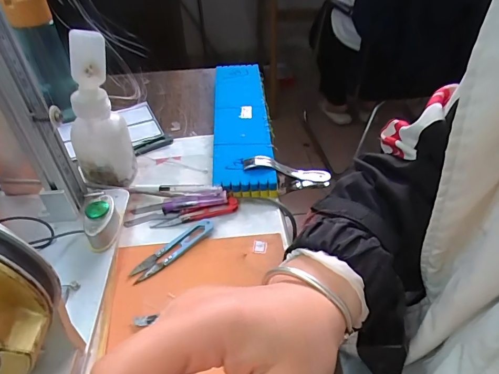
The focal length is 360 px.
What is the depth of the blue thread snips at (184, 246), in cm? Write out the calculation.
Endpoints: (129, 277), (210, 220)
Actual size ≈ 10.5 cm
Size in pixels = √((210 − 129)² + (277 − 220)²) = 99 px
Depth = focal length × actual size ÷ size in pixels = 360 × 10.5 ÷ 99 = 38.2 cm
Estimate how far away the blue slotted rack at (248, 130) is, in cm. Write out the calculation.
Endpoints: (244, 65), (244, 196)
Actual size ≈ 20.3 cm
Size in pixels = 196 − 65 = 131 px
Depth = focal length × actual size ÷ size in pixels = 360 × 20.3 ÷ 131 = 55.8 cm
